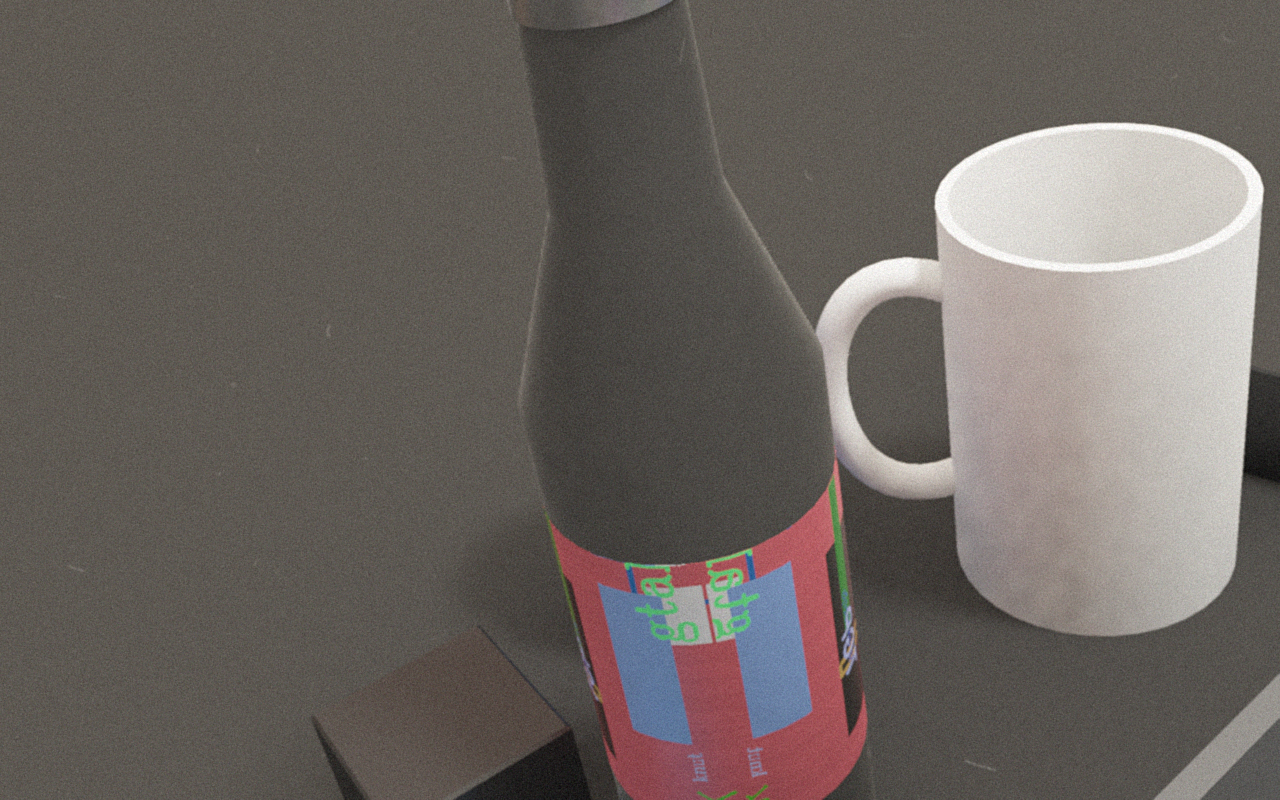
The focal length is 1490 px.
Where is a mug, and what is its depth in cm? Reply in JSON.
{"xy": [1082, 371], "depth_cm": 35.5}
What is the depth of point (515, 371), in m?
0.56
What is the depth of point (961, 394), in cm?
39.0
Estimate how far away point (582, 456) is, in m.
0.27
